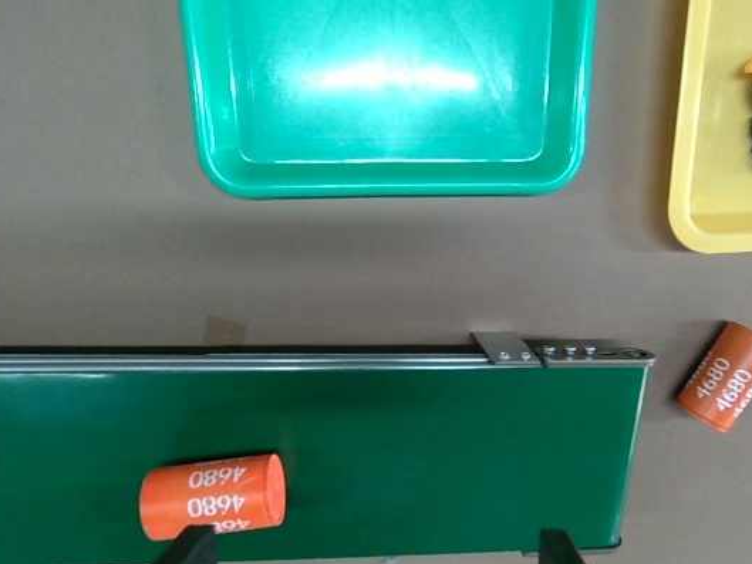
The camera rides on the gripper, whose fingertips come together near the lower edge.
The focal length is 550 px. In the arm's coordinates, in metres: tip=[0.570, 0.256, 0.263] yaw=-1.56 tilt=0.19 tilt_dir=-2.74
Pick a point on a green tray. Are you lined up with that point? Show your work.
Green tray: pixel (324, 98)
Spot straight below the gripper: (373, 320)
Offset right in the image: about -0.027 m
Offset up in the image: about 0.155 m
Image right, in the arm's axes = (cos(yaw), sin(yaw)) = (cos(-1.56), sin(-1.56)) = (0.011, -1.000)
Image up, in the arm's axes = (-sin(yaw), cos(yaw)) = (1.000, 0.011)
Move = offset right * image right + offset up * image up = -0.027 * (0.011, -1.000) + 0.155 * (1.000, 0.011) = (0.155, 0.029) m
Target = tip + move = (0.570, 0.256) + (0.155, 0.029) = (0.725, 0.285) m
Length of the move = sqrt(0.155^2 + 0.029^2) = 0.158 m
Lined up (within 0.02 m)? 0.158 >= 0.02, so no
